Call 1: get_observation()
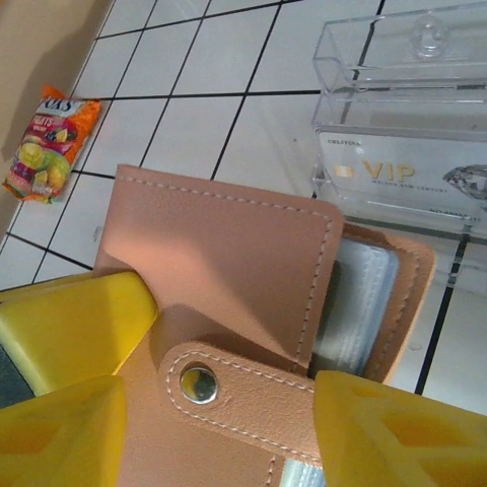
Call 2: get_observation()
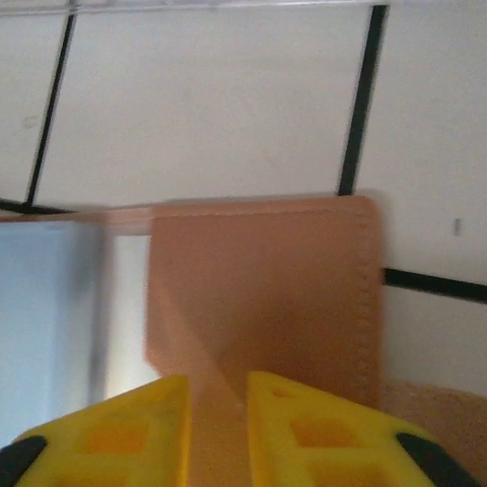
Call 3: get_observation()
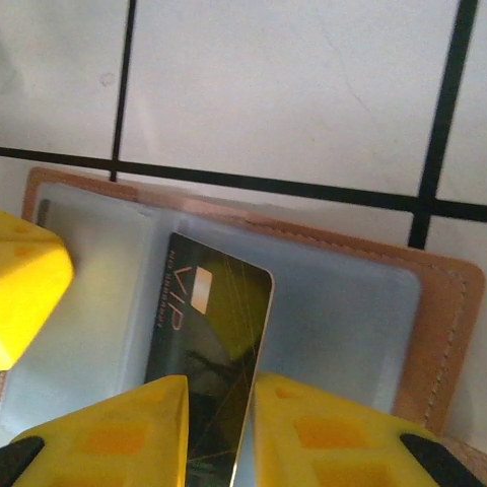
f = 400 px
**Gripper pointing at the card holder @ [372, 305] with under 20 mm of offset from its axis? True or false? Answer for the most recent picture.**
False.

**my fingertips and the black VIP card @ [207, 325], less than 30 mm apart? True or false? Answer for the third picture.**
True.

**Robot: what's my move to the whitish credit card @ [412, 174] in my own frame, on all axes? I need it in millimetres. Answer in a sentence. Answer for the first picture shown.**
Seen from the gripper's frame, the fingertips reach the whitish credit card @ [412, 174] by moving 102 mm right, 15 mm up and 133 mm forward.

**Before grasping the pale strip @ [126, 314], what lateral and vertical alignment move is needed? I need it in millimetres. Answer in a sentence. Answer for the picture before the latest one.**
To point right at the pale strip @ [126, 314], I need to shift 26 mm left and 4 mm up.

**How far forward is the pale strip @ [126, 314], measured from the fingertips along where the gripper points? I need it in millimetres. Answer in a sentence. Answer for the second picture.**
Only counting the approach direction, the pale strip @ [126, 314] is forward of the fingertip plane by 26 mm.

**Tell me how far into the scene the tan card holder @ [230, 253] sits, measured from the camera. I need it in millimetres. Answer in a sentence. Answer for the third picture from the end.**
Relative to the camera, the tan card holder @ [230, 253] sits at a depth of 103 mm.

